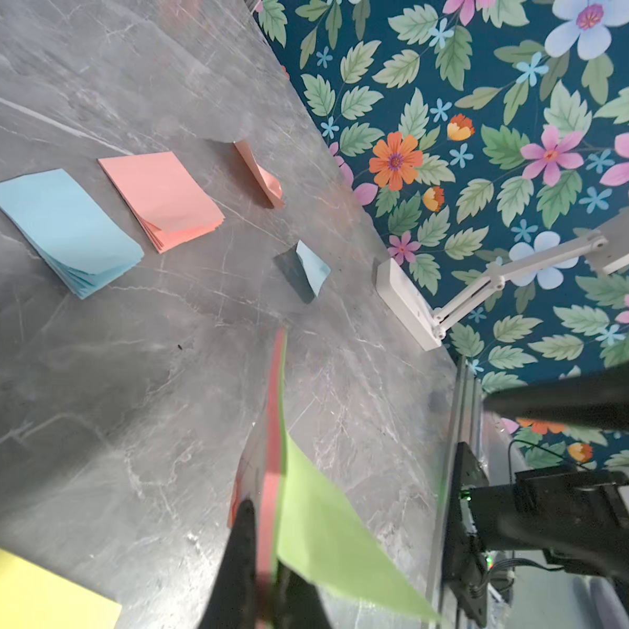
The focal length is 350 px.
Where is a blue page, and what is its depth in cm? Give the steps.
Pixel: (54, 213)
Endpoints: (17, 177), (116, 276)
Size in the image = sqrt((116 - 17)^2 + (276 - 177)^2) = 140 px
Actual size: about 7.9 cm
Depth = focal length * actual size / size in the image = 350 * 7.9 / 140 = 19.8 cm
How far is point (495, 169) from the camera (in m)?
0.56
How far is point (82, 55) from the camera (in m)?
0.28
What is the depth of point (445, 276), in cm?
65.3
